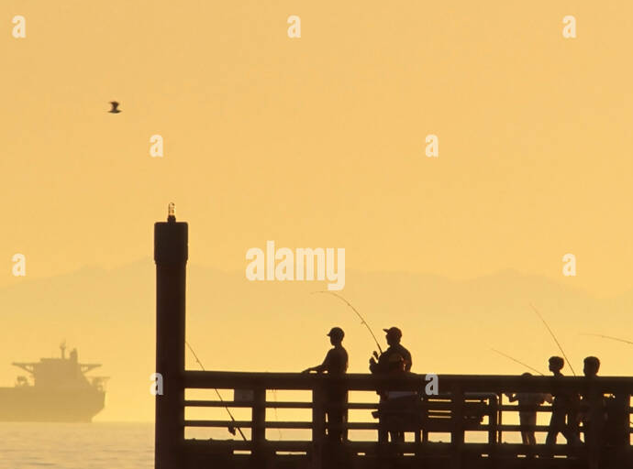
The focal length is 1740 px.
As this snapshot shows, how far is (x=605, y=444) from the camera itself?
19.3m

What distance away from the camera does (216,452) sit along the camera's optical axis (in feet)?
67.2

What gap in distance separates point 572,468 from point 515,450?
711mm

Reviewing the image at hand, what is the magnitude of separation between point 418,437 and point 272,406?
175 centimetres

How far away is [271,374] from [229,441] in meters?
1.12

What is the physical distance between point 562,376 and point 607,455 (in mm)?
1151

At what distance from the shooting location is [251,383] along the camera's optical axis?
20218mm

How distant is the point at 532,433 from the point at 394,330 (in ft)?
6.71

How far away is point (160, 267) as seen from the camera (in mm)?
20762

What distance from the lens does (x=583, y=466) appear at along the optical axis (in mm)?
19242

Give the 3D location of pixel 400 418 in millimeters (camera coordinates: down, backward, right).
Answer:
(2126, -20019, 971)

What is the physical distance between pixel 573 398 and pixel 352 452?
2623 millimetres

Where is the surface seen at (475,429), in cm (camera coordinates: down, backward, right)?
(223, -1982, 182)

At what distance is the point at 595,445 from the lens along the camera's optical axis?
62.5ft

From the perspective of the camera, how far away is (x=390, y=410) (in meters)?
20.0

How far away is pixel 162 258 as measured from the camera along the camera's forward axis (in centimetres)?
2064

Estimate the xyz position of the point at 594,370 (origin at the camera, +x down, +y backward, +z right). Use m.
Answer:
(1.67, -21.33, 3.42)

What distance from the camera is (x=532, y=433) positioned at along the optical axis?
20.6 metres
